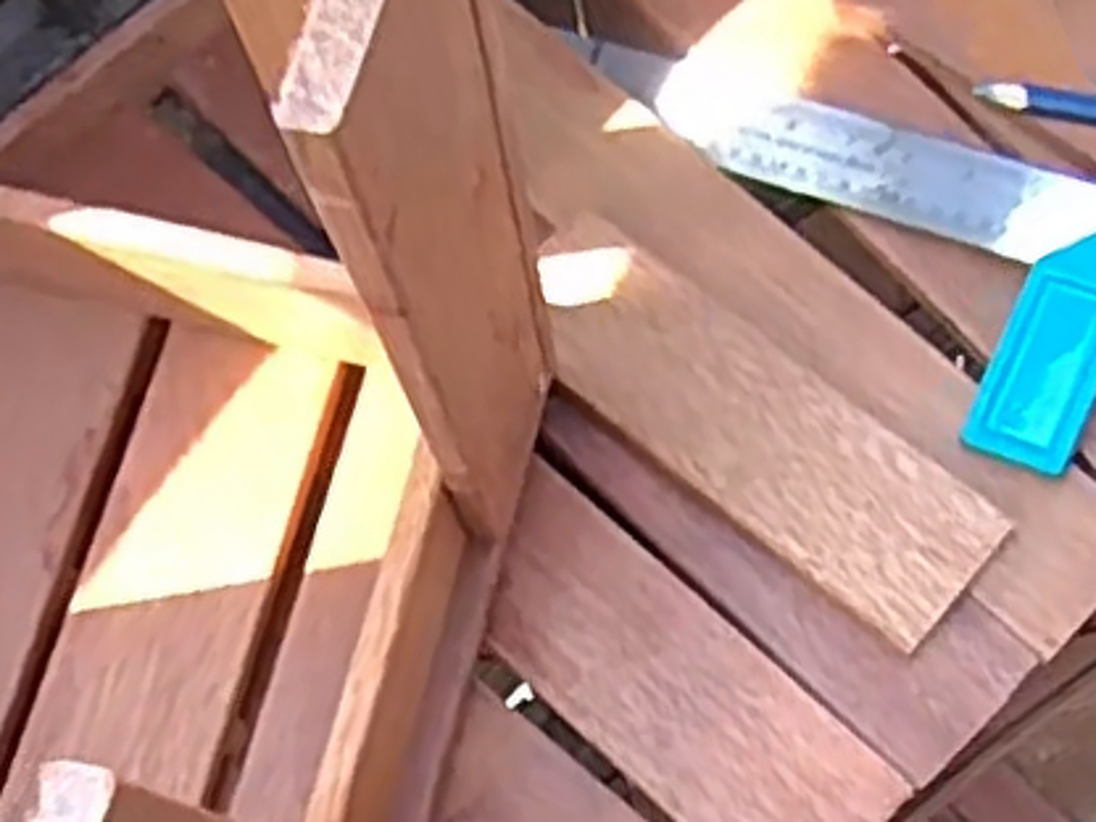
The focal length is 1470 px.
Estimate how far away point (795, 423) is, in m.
0.533
